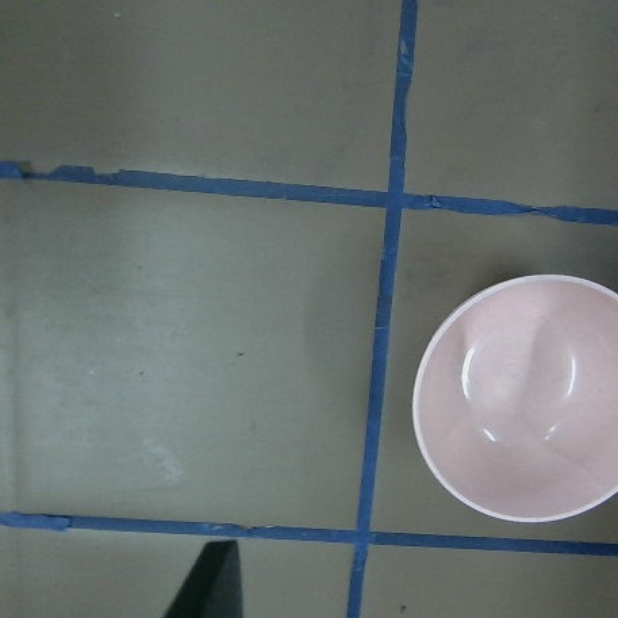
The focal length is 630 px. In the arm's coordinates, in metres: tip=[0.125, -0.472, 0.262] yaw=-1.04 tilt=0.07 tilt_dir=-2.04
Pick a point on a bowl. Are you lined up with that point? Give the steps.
Bowl: at (541, 391)
Going straight down, the gripper lands at: (385, 353)
Error right in the picture ≈ 0.105 m
Error up in the picture ≈ -0.028 m
Picture right, in the arm's axes = (cos(yaw), sin(yaw)) = (cos(-1.04), sin(-1.04)) = (0.506, -0.862)
Picture up, in the arm's axes = (-sin(yaw), cos(yaw)) = (0.862, 0.506)
Move = error right * picture right + error up * picture up = 0.105 * (0.506, -0.862) + (-0.028) * (0.862, 0.506) = (0.029, -0.105) m
Target = tip + move = (0.125, -0.472) + (0.029, -0.105) = (0.154, -0.577) m
Length of the move = sqrt(0.029^2 + (-0.105)^2) = 0.109 m
Lined up (within 0.02 m)? 0.109 >= 0.02, so no
